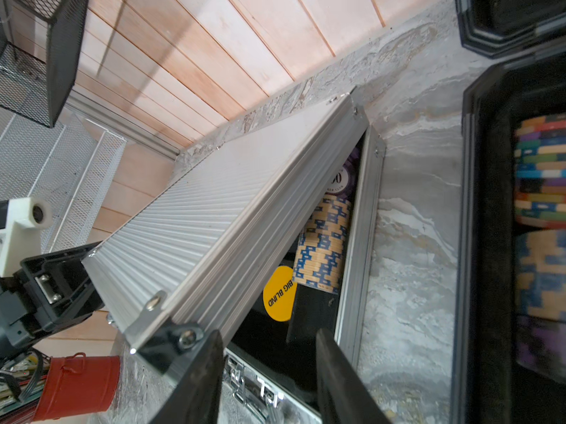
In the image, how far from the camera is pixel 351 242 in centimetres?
18.3

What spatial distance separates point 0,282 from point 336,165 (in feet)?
0.98

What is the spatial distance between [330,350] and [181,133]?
25.48 inches

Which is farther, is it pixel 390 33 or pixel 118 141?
pixel 118 141

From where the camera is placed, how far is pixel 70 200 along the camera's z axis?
509 mm

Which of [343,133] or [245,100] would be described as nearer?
[343,133]

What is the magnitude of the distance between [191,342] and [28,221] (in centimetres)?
26.5

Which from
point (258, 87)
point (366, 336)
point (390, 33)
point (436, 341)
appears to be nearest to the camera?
point (436, 341)

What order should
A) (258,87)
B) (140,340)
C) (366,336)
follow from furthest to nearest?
(258,87) → (366,336) → (140,340)

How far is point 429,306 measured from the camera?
0.16 meters

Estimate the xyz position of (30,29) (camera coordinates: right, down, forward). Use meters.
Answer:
(-0.453, -0.307, 0.396)

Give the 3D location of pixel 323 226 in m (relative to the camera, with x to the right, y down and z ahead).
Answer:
(0.031, 0.010, 0.190)

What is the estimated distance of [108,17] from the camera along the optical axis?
1.172 ft

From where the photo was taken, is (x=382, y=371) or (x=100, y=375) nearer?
(x=382, y=371)

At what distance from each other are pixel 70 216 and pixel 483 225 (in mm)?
696

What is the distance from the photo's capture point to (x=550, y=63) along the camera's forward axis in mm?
123

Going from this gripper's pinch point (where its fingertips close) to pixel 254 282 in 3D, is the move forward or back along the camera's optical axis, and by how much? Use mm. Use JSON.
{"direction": "forward", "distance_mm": 25}

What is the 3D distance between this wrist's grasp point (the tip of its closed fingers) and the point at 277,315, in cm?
14.1

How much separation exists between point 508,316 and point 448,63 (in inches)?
7.57

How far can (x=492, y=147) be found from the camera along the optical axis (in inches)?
5.25

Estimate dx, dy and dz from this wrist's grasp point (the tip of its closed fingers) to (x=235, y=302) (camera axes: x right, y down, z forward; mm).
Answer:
(-18, -10, 15)

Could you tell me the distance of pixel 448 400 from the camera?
14.3 cm

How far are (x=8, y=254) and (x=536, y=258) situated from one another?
1.234ft

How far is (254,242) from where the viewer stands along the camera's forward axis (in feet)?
0.40

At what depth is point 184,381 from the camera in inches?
2.68

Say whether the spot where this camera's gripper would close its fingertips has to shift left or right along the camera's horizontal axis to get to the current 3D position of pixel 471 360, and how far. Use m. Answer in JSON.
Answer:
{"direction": "right", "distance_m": 0.087}

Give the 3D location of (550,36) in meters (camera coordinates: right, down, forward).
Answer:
(0.130, -0.080, 0.123)
